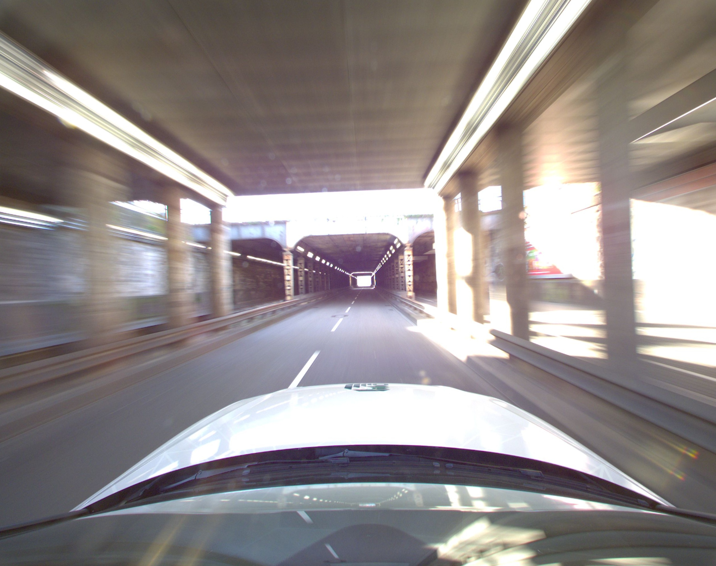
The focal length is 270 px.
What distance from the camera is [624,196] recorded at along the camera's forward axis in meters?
2.72

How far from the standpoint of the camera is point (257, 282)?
27179 mm

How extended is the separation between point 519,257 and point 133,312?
15.8 metres

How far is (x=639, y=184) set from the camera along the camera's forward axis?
268 cm

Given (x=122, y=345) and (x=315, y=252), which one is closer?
(x=122, y=345)

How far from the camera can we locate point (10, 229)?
27.7 feet

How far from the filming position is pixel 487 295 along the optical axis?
5.95 metres

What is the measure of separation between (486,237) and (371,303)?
51.6 feet

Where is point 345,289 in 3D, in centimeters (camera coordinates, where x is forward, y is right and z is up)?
(5668, -360, -163)

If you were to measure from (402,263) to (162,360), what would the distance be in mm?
17040

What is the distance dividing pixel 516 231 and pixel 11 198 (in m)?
14.6

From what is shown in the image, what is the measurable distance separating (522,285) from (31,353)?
329 inches

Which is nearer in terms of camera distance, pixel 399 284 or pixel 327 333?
pixel 327 333

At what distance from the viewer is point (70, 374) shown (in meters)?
3.93

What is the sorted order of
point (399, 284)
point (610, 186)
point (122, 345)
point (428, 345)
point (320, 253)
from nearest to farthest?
1. point (610, 186)
2. point (122, 345)
3. point (428, 345)
4. point (399, 284)
5. point (320, 253)

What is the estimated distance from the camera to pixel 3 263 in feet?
26.8

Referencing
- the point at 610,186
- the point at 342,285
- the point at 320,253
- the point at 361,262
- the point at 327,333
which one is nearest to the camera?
the point at 610,186

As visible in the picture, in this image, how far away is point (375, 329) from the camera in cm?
894

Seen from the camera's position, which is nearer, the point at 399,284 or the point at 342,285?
the point at 399,284

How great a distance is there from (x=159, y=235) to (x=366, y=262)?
3567 cm

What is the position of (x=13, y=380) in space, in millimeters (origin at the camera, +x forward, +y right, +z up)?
(3371, -4402, -1236)

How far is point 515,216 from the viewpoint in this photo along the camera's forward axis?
4708mm

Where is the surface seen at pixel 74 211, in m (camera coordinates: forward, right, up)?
(4.83, -5.21, 1.24)
